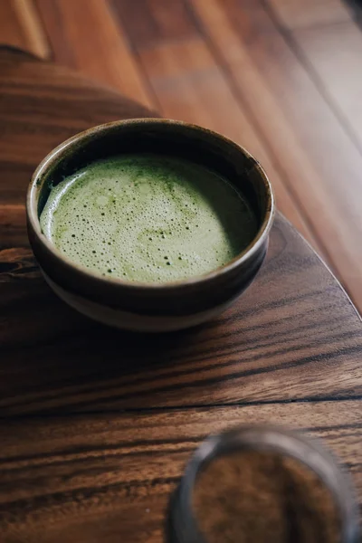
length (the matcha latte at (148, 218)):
4.6 inches
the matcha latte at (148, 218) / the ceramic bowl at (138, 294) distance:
3.2 inches
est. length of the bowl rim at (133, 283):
4.7 inches
